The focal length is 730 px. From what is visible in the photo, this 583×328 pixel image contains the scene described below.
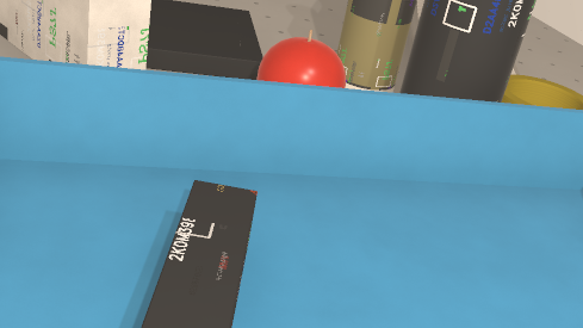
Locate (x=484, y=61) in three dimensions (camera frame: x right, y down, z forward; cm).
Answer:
(15.5, -8.2, 58.2)

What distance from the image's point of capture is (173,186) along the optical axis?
514 mm

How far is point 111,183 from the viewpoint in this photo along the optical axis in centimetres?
50.4

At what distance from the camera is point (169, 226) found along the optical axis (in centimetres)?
47.1

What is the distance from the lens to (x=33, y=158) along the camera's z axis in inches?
20.14

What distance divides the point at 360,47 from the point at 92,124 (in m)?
0.29

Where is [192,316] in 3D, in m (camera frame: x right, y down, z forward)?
(-0.047, 0.072, 0.341)

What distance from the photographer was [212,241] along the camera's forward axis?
1.304 feet

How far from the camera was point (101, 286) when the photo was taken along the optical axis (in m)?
0.41

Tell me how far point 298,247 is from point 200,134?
0.12 meters

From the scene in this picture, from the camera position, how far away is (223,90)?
514 mm

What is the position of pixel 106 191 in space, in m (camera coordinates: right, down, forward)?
(-0.124, 0.019, 0.494)

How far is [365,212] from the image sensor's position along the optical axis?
52.8 cm

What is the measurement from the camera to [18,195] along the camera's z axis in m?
0.47
